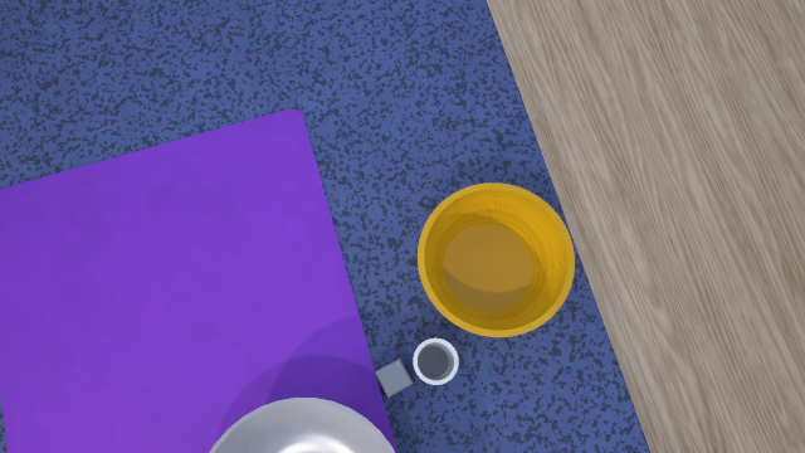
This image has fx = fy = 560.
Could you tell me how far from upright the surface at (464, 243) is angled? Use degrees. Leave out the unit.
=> 90
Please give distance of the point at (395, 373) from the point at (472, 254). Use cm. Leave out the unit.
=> 10.9
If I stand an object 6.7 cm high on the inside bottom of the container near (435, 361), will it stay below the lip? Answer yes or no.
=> No.
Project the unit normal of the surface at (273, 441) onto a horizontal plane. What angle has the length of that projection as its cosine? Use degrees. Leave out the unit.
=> 49
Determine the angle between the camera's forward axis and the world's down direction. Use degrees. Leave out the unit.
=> 14
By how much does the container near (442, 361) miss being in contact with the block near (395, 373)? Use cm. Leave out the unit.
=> 0.6
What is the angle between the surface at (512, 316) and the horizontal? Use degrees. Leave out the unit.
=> 67
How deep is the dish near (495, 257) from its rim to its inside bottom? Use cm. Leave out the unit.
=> 4.2
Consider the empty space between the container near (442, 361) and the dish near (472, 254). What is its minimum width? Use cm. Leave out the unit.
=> 1.3
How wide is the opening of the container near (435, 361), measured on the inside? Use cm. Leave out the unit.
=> 2.5
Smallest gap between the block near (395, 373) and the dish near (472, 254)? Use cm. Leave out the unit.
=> 4.7
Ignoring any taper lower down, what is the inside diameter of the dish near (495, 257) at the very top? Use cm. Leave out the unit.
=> 10.1
